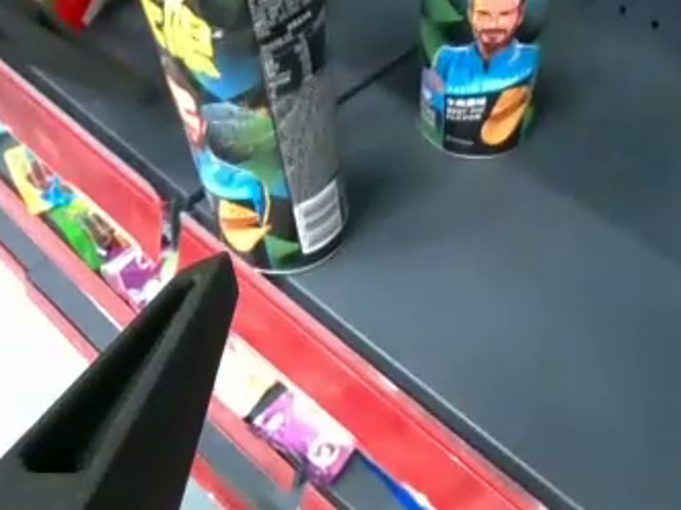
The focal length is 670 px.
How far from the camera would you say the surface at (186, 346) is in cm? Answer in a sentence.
In camera coordinates, the surface at (186, 346) has a depth of 10.1 cm.
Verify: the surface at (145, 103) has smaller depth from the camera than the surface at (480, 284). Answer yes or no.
no
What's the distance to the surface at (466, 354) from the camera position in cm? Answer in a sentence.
Relative to the camera, the surface at (466, 354) sits at a depth of 29.9 cm.
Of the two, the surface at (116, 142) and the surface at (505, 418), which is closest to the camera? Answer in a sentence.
Measured from the camera, the closer of the surface at (116, 142) and the surface at (505, 418) is the surface at (505, 418).
